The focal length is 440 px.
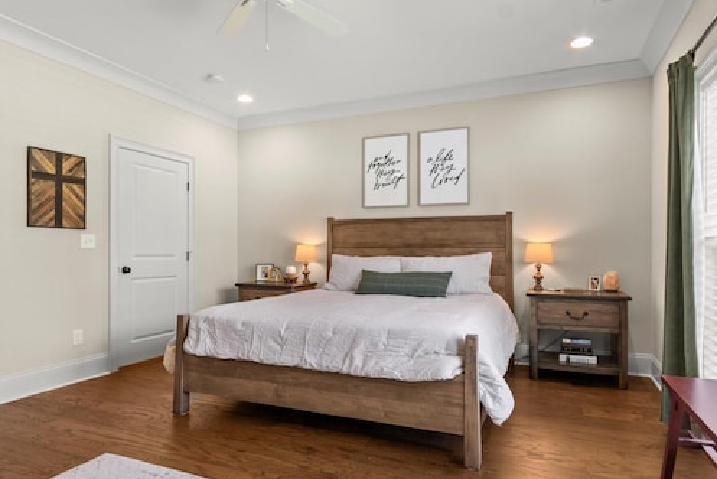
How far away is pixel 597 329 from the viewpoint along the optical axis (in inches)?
134

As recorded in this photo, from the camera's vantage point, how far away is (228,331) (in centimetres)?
267

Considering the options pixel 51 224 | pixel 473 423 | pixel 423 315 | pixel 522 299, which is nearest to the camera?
pixel 473 423

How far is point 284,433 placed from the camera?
99.5 inches

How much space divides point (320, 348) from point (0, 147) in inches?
106

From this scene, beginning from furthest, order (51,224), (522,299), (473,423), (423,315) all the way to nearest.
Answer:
(522,299) > (51,224) > (423,315) > (473,423)

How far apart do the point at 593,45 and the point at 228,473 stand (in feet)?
12.4

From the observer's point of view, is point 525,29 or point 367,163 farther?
point 367,163

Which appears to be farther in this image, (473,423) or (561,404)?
(561,404)

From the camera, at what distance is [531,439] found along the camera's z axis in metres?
2.41

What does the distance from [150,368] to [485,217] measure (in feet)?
11.0

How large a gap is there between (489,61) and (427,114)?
3.01 ft

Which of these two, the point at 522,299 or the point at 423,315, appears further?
the point at 522,299

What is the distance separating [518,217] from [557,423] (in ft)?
6.50

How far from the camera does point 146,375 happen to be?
372cm

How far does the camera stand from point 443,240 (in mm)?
4297

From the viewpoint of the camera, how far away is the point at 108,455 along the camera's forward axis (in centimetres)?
227

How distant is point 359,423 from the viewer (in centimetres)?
267

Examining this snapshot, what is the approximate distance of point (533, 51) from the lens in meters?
3.47

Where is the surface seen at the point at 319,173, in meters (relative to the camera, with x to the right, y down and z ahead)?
(-0.43, -0.74, 4.95)

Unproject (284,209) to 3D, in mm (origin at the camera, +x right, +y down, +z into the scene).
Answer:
(-853, -344, 5139)

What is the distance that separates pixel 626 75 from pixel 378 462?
12.0 feet

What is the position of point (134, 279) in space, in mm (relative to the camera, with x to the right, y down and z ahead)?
(-2074, 369, 4122)
